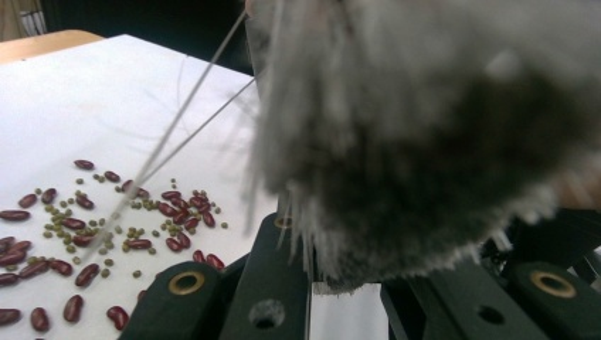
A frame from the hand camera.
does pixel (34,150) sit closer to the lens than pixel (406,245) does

No

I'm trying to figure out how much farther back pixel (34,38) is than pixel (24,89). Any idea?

14.6 centimeters

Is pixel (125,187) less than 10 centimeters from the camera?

No

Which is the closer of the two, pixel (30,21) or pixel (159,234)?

Pixel (159,234)

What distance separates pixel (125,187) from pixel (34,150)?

9.7 centimeters

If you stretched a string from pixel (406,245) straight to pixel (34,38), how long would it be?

66.5 centimeters

